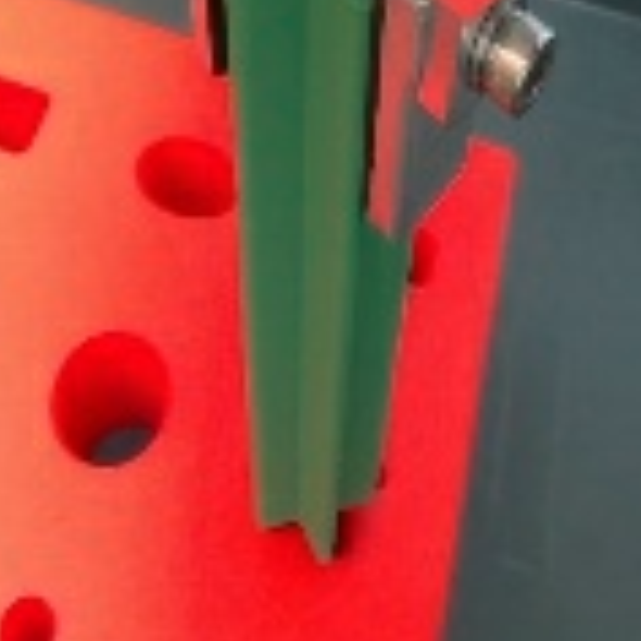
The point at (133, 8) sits 15.5 inches from the camera.
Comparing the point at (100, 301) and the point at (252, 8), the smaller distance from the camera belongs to the point at (252, 8).
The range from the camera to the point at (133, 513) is 9.7 inches.
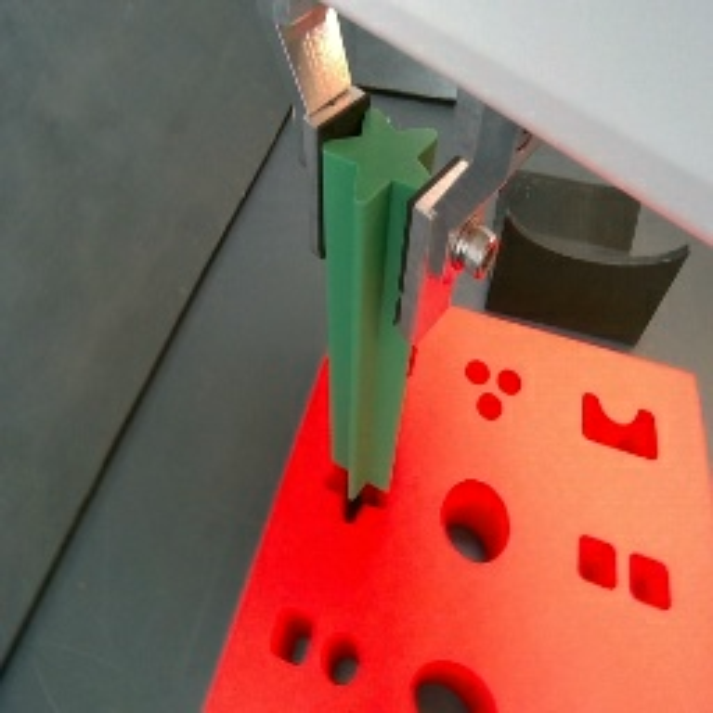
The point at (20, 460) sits 10.9 inches from the camera.
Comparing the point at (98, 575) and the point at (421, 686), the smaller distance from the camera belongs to the point at (421, 686).
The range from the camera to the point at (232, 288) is 15.5 inches.
